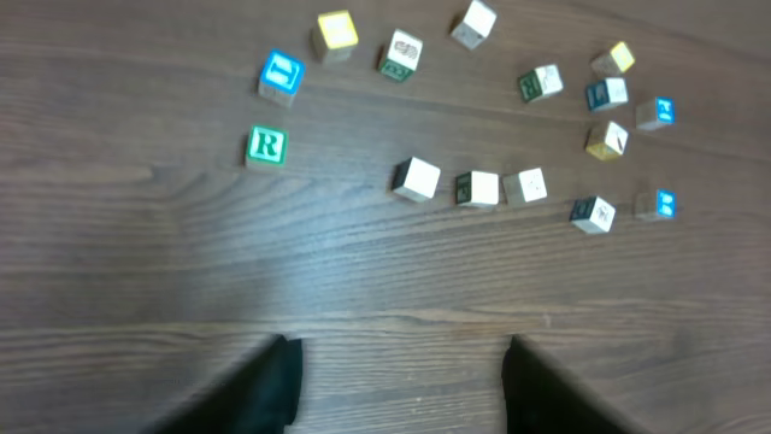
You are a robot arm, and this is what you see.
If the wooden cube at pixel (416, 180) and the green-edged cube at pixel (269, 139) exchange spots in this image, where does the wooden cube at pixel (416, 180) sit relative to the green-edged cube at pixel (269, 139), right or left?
left

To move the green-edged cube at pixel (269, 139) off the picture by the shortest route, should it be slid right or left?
left

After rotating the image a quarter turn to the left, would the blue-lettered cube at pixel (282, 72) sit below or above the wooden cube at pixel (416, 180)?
below

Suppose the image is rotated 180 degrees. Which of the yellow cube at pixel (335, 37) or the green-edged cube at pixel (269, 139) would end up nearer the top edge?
the green-edged cube

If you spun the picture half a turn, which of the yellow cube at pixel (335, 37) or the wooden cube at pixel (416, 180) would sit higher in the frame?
the wooden cube

